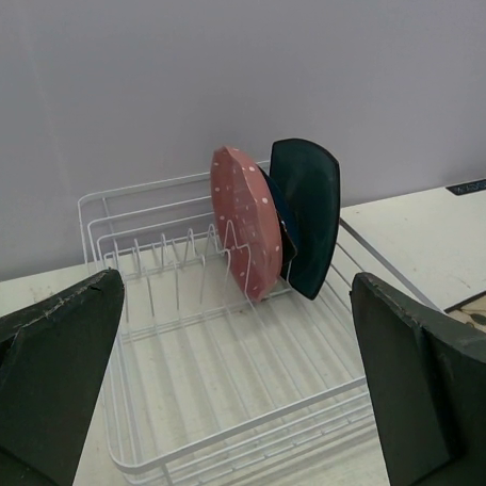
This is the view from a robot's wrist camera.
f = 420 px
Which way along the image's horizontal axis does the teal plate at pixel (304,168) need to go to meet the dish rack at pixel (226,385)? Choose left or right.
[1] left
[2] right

[1] left

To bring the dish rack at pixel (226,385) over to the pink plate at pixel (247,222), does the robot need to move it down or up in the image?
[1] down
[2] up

[2] up

